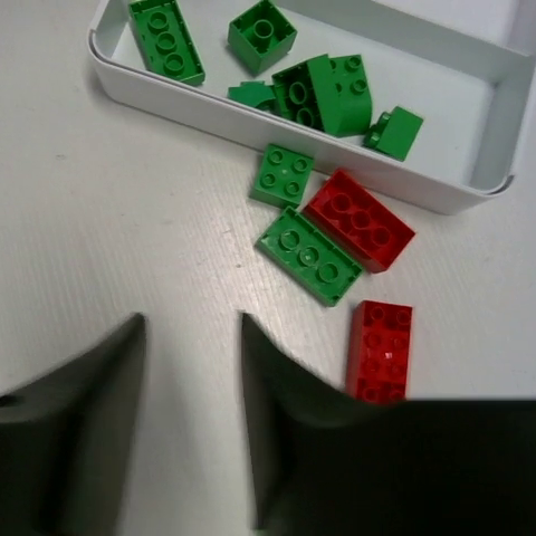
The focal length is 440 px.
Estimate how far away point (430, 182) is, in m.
0.260
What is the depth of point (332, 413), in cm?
6.8
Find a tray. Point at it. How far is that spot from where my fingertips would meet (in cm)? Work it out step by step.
Where the fingertips would meet: pixel (191, 323), depth ~ 14.9 cm
Tray: pixel (188, 104), depth ~ 26.7 cm
Ahead = object depth - fingertip depth = 26.7 - 14.9 = 11.8 cm
Right of the fingertips ~ -0.7 cm
Down from the fingertips ~ -12.1 cm
Distance = sqrt(ahead**2 + right**2 + down**2) = sqrt(11.8**2 + (-0.7)**2 + (-12.1)**2) = 16.9 cm
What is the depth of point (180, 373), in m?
0.275
